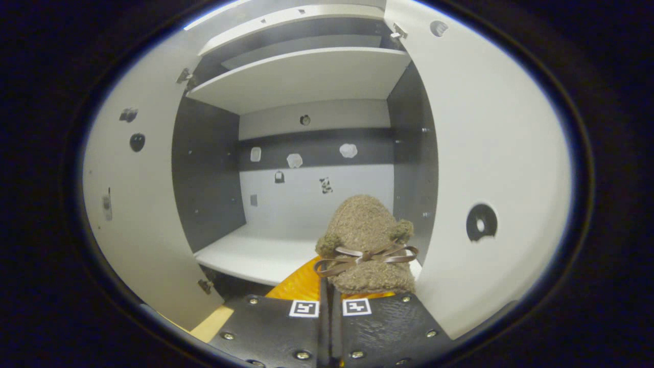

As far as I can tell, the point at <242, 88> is 284 mm from the camera.
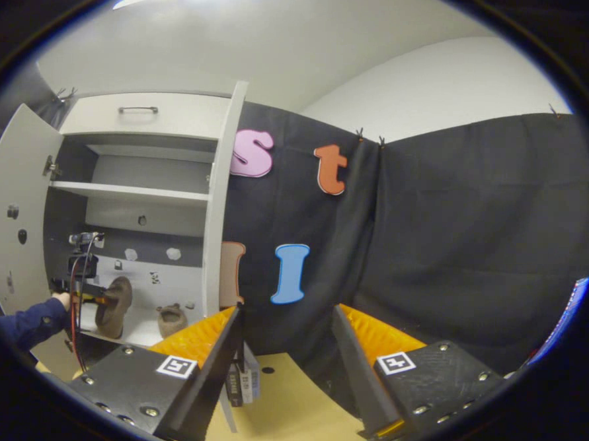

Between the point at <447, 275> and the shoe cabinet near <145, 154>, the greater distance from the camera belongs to the point at <447, 275>.
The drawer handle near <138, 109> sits 347 mm from the camera.
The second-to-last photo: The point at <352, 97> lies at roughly 413 mm from the camera.
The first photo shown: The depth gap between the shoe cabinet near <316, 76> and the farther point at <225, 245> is 53 mm.
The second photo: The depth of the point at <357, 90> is 1845 mm.
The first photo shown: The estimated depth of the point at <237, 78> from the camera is 235 mm.
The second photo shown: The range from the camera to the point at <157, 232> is 613 mm.
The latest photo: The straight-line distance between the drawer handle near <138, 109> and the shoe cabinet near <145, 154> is 221 mm.
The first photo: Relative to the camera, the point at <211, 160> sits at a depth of 353 mm.
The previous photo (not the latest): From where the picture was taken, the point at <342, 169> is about 457 mm away.
